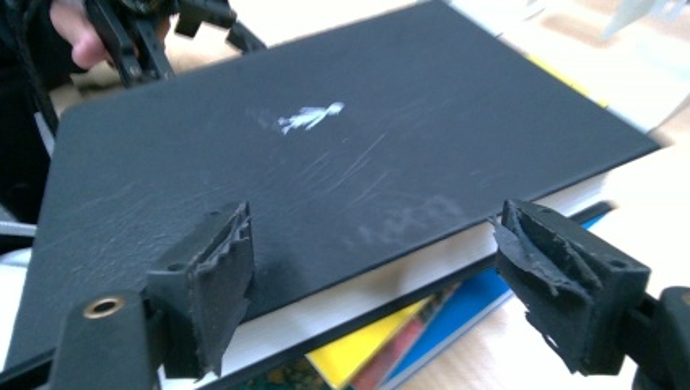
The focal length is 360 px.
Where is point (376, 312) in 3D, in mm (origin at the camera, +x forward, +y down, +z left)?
(134, 45, -12)

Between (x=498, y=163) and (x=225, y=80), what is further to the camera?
(x=225, y=80)

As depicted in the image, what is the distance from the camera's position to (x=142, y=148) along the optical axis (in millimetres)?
164

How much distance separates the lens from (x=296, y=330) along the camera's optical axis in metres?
0.13

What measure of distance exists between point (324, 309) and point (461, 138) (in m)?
0.09

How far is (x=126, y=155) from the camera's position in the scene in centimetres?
16.2

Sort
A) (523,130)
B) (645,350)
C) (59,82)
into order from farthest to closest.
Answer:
(59,82)
(523,130)
(645,350)

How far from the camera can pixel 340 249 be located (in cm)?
12.7

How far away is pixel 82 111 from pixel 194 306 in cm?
17.3

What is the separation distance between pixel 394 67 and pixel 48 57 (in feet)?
1.10

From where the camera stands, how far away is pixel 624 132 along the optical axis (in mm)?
153

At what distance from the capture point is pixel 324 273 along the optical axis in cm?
12.1

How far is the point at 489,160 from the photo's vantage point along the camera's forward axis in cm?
14.8

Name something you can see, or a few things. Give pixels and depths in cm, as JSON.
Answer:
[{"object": "black book", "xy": [326, 147], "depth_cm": 15.8}]

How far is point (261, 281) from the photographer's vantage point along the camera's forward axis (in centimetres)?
10.1

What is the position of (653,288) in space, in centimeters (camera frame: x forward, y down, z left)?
(19.6, 5.2, -17.3)

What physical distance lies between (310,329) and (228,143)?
3.54 inches

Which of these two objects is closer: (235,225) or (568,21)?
(235,225)
